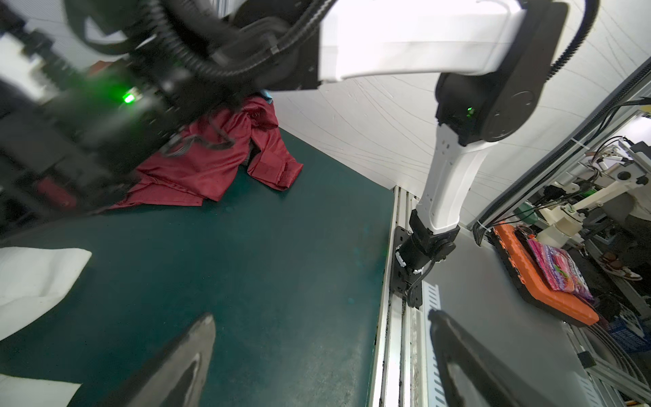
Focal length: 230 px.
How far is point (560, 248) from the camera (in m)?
0.728
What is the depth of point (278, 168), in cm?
58.7
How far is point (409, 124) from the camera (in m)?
0.672
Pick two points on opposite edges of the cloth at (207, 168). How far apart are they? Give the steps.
Physical size ≈ 37.2 cm
Opposite edges: (113, 207), (281, 138)
Apparent size = √((281 - 113)² + (207 - 138)²) = 182 px
